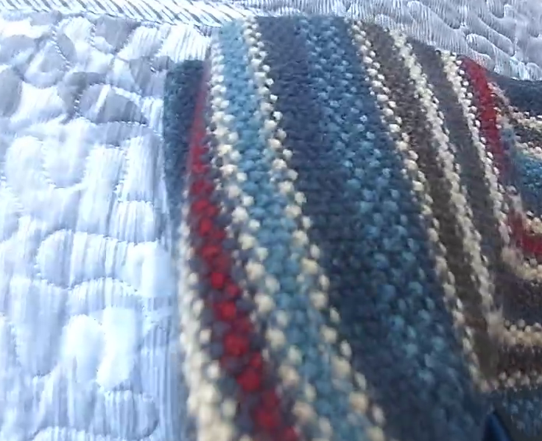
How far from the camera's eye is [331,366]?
88 mm

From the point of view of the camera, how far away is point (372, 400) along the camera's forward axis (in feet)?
0.28

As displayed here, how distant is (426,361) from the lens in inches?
3.56

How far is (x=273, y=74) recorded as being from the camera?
0.408 ft

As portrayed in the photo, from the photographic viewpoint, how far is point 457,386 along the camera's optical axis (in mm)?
89

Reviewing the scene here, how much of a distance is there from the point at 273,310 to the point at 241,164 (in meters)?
0.04

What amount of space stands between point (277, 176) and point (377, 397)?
0.06m

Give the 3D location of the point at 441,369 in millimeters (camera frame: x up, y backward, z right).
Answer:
(-32, -90, 37)

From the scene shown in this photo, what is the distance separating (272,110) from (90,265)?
0.07m

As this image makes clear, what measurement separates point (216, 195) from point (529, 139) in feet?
0.37

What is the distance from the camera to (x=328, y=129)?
115 millimetres

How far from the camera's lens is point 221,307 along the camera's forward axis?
0.323ft

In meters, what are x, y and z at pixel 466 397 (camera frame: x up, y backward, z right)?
(-0.039, -0.089, 0.043)

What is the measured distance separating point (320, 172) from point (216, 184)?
0.084ft

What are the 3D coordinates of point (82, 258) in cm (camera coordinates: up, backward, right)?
(-0.9, -13.3, -5.9)

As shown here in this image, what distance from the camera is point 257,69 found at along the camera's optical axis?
0.412ft

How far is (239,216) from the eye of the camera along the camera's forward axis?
0.11 m
